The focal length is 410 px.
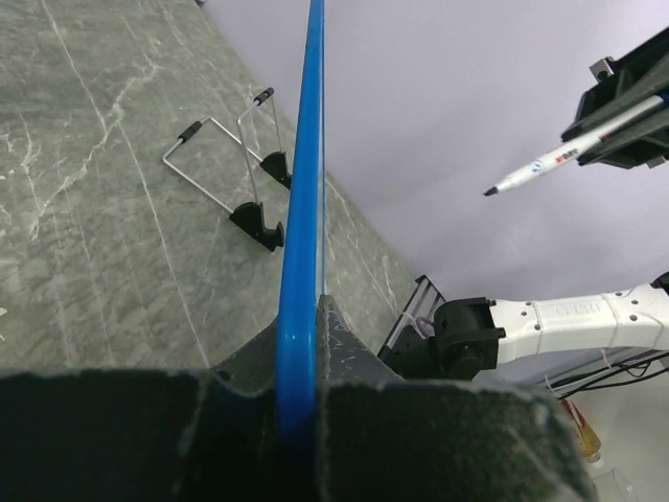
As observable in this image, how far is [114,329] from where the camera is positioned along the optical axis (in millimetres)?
326

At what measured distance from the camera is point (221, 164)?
553mm

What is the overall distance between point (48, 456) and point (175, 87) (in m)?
0.636

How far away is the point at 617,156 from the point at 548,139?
47.5cm

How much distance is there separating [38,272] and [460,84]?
0.657 meters

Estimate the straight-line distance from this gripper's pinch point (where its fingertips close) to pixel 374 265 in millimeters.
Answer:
564

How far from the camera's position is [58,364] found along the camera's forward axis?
11.18 inches

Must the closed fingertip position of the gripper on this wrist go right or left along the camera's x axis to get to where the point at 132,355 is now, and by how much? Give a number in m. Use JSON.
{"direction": "left", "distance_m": 0.155}

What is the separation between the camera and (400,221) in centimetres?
80.6

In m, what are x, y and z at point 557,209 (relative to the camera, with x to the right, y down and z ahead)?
(0.384, -0.075, 0.694)

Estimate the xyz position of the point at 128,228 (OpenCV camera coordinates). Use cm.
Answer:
(-19.6, -2.4, 38.8)

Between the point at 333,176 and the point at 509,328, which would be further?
the point at 333,176

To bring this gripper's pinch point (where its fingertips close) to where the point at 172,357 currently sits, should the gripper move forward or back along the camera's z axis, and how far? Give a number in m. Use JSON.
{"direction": "forward", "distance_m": 0.200}

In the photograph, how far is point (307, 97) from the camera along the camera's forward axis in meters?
0.115

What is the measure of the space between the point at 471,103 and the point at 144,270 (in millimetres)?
585

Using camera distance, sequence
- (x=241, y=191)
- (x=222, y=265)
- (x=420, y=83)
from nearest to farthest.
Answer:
(x=222, y=265) < (x=241, y=191) < (x=420, y=83)

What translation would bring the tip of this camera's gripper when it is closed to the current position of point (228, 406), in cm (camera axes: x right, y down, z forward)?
(-0.5, -0.2, -10.6)

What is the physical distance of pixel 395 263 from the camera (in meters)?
0.774

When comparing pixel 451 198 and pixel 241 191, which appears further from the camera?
pixel 451 198

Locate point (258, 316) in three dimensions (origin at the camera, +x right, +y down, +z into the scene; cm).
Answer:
(-8.1, 6.8, 44.6)

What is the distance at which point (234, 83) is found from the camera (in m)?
0.718

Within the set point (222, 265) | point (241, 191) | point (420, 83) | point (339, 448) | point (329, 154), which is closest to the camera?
point (339, 448)

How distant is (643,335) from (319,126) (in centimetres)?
49.5

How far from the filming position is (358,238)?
71.9 cm

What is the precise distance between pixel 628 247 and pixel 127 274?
2.439 ft

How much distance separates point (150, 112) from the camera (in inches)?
19.98
